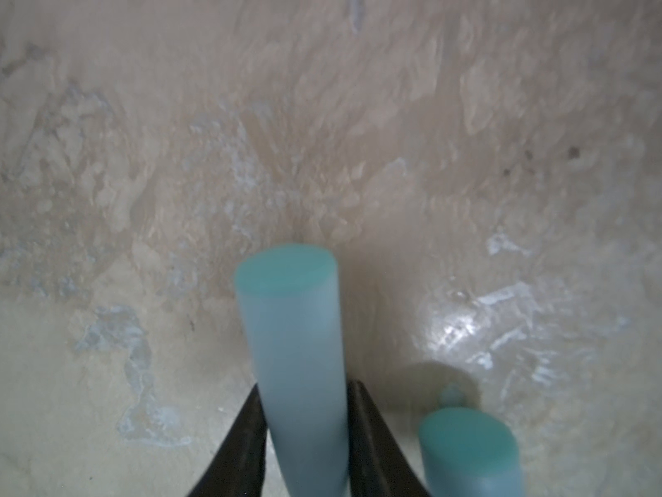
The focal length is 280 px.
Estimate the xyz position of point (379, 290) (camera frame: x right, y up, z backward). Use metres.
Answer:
(0.015, -0.013, -0.093)

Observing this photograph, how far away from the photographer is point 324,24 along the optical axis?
0.081 meters

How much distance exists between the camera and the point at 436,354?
9.5 centimetres

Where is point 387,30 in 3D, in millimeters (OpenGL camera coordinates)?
(16, 58, -80)

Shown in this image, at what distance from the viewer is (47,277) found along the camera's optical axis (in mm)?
101

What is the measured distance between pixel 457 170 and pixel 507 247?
26mm

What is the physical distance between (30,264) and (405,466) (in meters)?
0.146

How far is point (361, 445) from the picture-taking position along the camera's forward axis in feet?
0.257

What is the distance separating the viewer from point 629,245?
0.086 m

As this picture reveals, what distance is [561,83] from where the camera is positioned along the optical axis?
8.0cm

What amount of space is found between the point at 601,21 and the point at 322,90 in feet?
0.241

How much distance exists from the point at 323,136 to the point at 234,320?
0.066m

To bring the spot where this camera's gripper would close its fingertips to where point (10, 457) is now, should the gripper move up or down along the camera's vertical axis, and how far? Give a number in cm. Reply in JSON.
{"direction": "down", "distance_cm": 4.1}

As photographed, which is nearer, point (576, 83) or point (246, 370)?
point (576, 83)

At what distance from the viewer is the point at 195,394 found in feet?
0.342

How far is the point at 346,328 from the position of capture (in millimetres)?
95

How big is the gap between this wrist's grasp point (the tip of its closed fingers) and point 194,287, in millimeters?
56

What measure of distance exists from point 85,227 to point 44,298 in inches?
1.41

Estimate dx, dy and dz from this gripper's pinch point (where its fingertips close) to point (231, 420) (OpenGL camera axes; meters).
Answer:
(-0.031, -0.012, -0.010)

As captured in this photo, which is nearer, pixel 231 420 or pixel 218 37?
pixel 218 37

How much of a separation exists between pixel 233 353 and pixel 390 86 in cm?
9.7

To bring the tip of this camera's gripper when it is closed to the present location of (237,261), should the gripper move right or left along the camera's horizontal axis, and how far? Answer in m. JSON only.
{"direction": "left", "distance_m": 0.025}

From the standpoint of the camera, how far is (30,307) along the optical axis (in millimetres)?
103

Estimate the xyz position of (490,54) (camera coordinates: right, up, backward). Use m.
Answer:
(0.043, 0.050, -0.080)
